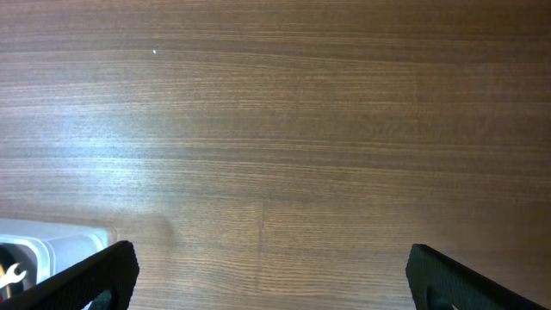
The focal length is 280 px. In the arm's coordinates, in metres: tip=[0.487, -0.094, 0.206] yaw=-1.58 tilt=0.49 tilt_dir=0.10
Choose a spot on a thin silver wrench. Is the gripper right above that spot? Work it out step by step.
Thin silver wrench: pixel (15, 278)
Where the gripper would land: (284, 197)
Error right in the picture ≈ -0.302 m
Error up in the picture ≈ -0.094 m
Picture right, in the arm's axes = (cos(yaw), sin(yaw)) = (cos(-1.58), sin(-1.58)) = (-0.009, -1.000)
Picture up, in the arm's axes = (-sin(yaw), cos(yaw)) = (1.000, -0.009)
Move = error right × picture right + error up × picture up = -0.302 × (-0.009, -1.000) + (-0.094) × (1.000, -0.009) = (-0.091, 0.303) m
Goal = tip + move = (0.487, -0.094) + (-0.091, 0.303) = (0.396, 0.209) m
Distance to move = √((-0.091)² + 0.303²) = 0.316 m
Lined up (within 0.02 m)? 0.316 ≥ 0.02, so no
